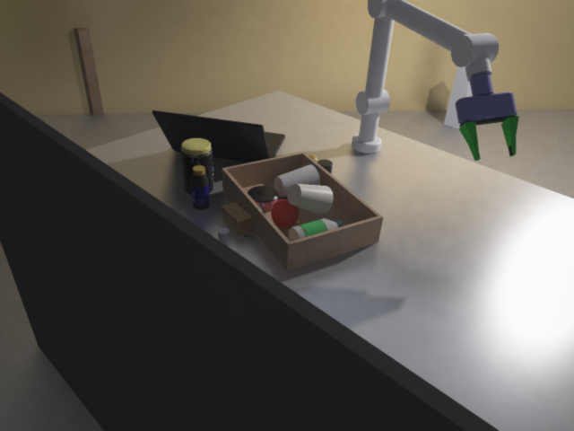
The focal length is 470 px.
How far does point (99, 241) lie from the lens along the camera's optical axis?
0.817m

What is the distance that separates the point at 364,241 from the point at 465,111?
390 mm

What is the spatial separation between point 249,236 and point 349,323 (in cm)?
34.8

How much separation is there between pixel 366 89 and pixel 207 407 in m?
1.094

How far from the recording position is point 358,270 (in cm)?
107.9

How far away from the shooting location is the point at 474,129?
3.662ft

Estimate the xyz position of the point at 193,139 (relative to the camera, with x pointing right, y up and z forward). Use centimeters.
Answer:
(-25.5, 20.6, 128.4)

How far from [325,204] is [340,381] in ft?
2.381

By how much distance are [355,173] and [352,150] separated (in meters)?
0.165

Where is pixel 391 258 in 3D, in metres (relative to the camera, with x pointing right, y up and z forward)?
(0.249, -0.101, 1.123)

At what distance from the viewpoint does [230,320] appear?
59.1 cm

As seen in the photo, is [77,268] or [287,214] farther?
[287,214]

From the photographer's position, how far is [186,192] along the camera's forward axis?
131.1 centimetres

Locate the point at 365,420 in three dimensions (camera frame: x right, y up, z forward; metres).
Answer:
(0.078, -0.205, 0.472)

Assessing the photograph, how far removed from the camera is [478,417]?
39.1 centimetres

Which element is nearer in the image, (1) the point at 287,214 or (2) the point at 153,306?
(2) the point at 153,306

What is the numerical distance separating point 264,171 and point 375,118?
43.7cm

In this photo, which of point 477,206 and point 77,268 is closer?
point 77,268

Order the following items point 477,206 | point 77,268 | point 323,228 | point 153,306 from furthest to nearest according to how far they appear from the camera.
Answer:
point 477,206
point 323,228
point 77,268
point 153,306

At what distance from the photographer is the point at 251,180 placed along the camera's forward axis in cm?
135.6

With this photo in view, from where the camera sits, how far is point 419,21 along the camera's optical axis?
125.7 cm

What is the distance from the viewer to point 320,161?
1.402 m

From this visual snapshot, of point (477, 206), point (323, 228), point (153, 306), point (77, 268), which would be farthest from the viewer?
point (477, 206)
